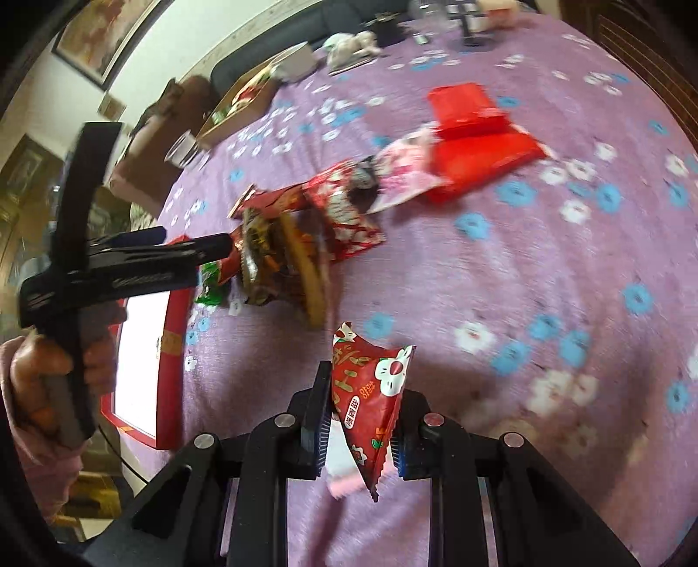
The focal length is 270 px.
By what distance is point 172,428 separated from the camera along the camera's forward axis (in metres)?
0.22

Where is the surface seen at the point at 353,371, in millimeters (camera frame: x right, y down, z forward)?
(-1, 24, 90)

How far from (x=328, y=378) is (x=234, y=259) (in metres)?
0.17

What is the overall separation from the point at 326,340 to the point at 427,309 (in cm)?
7.0

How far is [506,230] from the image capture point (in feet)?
0.49

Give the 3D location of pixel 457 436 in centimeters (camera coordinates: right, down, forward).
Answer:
(2.9, 3.9, 6.6)

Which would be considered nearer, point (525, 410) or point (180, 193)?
point (525, 410)

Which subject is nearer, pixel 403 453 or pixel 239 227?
pixel 403 453

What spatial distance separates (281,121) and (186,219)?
0.22 m

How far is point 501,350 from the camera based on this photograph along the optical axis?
0.428 ft

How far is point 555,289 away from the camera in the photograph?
124 mm

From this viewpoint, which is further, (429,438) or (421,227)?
(421,227)

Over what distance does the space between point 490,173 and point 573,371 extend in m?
0.14

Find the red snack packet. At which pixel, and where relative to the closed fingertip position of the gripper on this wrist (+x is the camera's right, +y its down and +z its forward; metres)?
(371, 392), offset (0.004, -0.008, -0.049)

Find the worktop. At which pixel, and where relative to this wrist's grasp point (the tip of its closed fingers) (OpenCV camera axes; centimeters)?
(545, 271), offset (11.1, -5.4, 0.1)

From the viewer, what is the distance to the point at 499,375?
0.13 m

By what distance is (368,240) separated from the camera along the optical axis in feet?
0.62

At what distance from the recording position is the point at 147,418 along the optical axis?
0.833 feet

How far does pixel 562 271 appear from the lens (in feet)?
0.41
